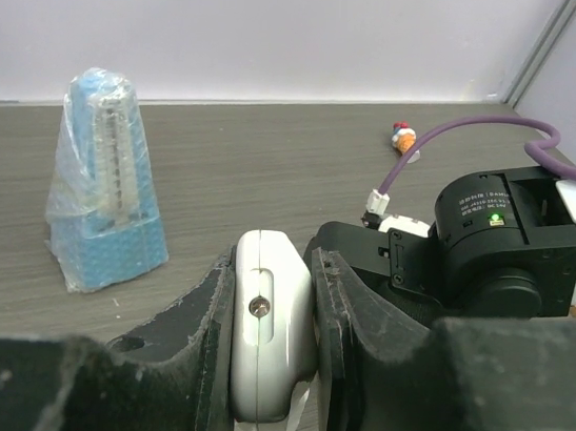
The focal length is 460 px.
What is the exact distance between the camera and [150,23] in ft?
2.23

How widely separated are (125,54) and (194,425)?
0.73 metres

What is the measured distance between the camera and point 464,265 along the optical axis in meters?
0.23

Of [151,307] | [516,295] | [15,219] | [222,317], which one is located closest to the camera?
[222,317]

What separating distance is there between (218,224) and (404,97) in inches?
22.05

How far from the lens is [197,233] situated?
562 millimetres

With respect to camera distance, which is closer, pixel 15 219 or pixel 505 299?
pixel 505 299

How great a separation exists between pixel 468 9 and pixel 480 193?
2.408 ft

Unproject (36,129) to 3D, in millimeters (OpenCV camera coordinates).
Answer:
(-353, -121, 637)

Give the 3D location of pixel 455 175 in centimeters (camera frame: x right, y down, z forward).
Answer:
(28.6, -6.9, 76.9)

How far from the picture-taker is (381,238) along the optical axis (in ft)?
0.94

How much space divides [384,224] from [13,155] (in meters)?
0.49

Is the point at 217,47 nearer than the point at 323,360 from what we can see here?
No

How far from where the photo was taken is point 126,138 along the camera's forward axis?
1.350 ft

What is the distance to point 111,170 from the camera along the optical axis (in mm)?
420

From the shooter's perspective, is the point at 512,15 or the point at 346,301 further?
the point at 512,15

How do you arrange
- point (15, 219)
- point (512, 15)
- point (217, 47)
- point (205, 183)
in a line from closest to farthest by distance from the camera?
point (15, 219) < point (205, 183) < point (217, 47) < point (512, 15)

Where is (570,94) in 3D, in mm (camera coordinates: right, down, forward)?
(581, -250, 915)

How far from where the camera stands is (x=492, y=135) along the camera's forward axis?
896mm

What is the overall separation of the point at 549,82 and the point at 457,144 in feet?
1.03

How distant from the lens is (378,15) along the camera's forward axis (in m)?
0.79

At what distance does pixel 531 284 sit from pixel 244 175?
48.1 cm

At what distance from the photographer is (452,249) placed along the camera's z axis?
0.25 metres
